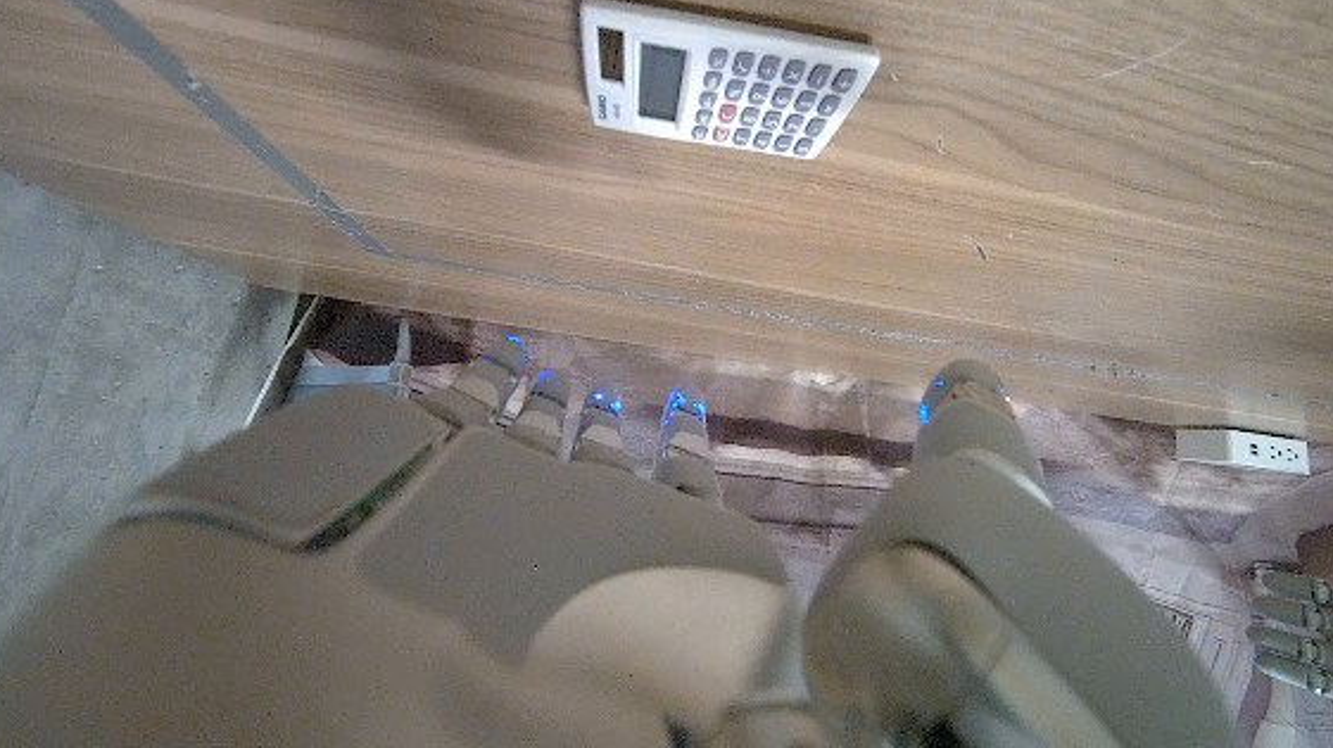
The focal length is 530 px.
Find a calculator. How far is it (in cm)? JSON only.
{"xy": [697, 79], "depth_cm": 15.7}
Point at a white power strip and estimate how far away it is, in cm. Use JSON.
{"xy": [1248, 449], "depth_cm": 74.7}
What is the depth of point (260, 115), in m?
0.232
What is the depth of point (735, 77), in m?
0.154
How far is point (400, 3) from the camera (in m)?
0.155
